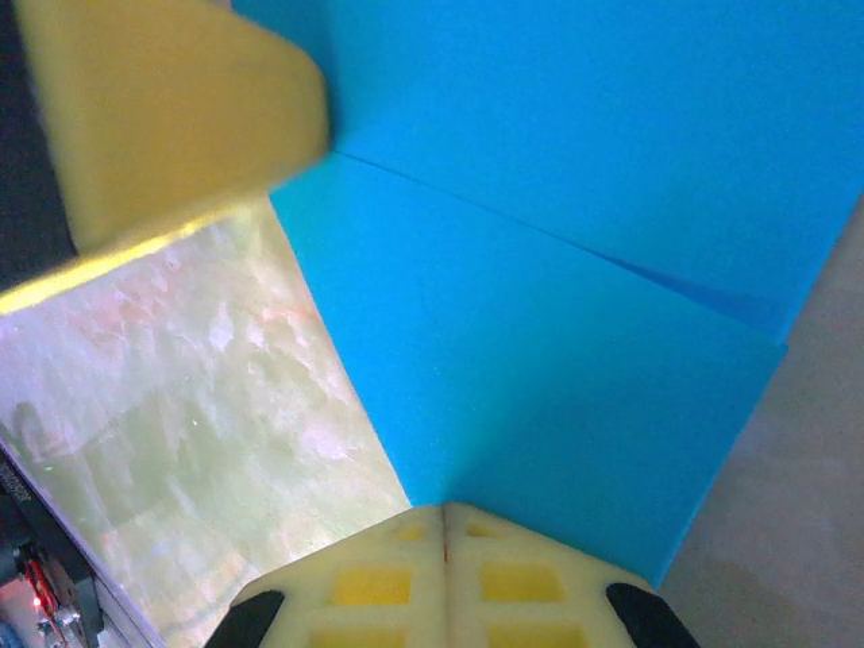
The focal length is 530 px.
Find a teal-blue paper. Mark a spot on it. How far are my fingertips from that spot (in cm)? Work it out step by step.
Where the fingertips would meet: pixel (445, 530), depth ≈ 9.3 cm
Teal-blue paper: pixel (544, 388), depth ≈ 7.3 cm
Forward = object depth - fingertip depth = 7.3 - 9.3 = -2.0 cm
Right of the fingertips ≈ 1.3 cm
Down from the fingertips ≈ -2.8 cm
Straight-line distance = √(forward² + right² + down²) = √((-2.0)² + 1.3² + (-2.8)²) = 3.7 cm
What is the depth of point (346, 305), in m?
0.095
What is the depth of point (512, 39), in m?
0.063
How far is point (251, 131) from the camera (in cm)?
7.2
